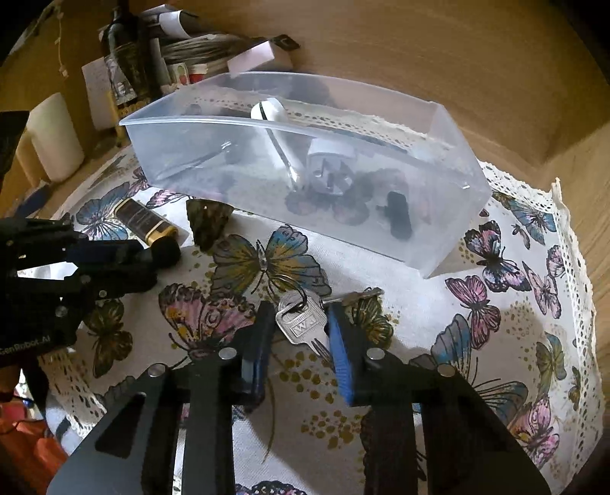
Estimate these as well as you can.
Q: Guess how far pixel 210,98 is from the lens.
A: 8.6 inches
Q: the camera and pixel 319,185 more than 9.2 inches apart? Answer yes or no.
A: no
Q: Length of the straight line joining pixel 210,98 and pixel 432,234?
A: 10.5 inches
Q: Depth of pixel 450,325 from the viewer?
A: 4.7 inches
Q: the depth at pixel 378,333?
A: 4.7 inches
